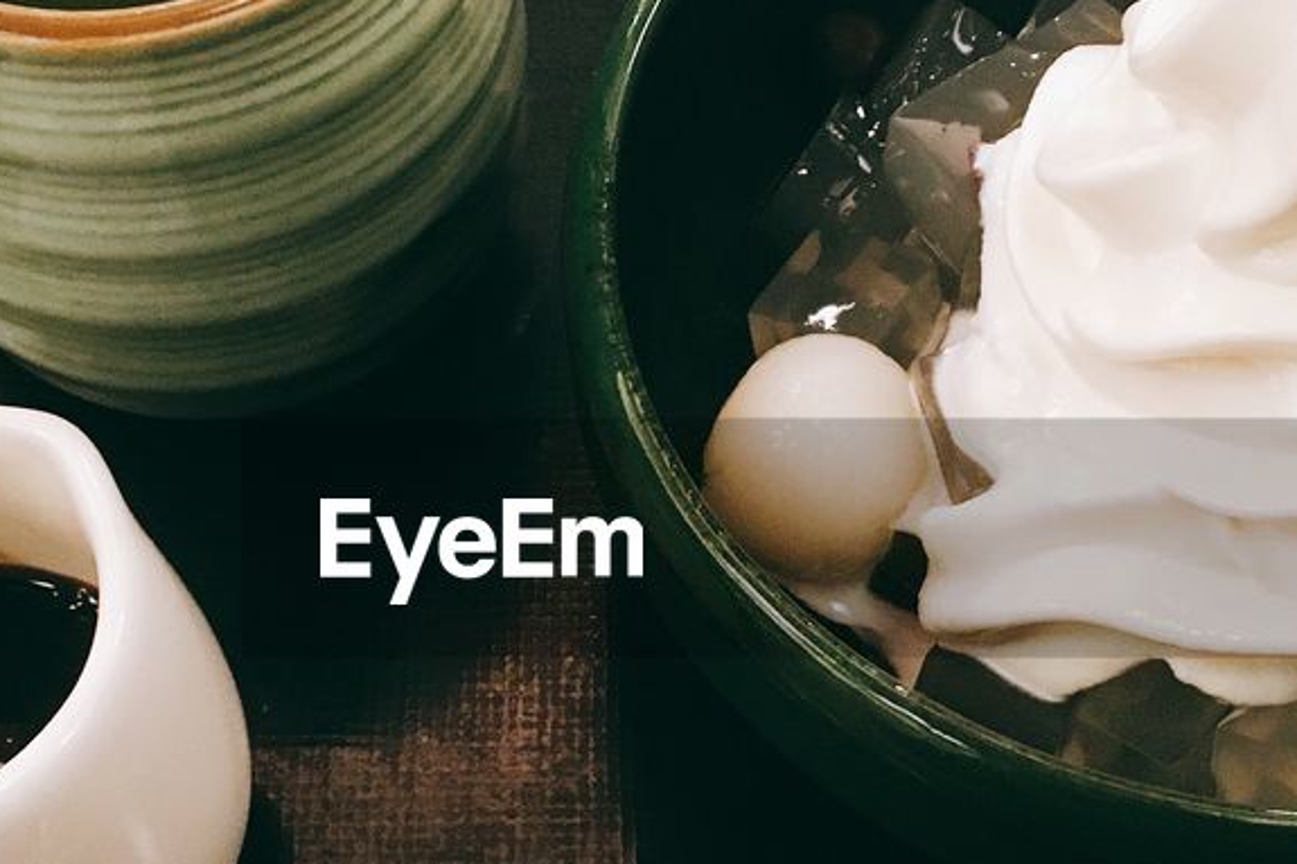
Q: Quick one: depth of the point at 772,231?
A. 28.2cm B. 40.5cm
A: A.
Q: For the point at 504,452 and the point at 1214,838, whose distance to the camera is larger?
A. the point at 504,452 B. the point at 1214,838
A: A.
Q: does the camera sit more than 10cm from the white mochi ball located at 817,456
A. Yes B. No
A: A.
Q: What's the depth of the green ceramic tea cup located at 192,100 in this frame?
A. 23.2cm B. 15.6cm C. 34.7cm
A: A.
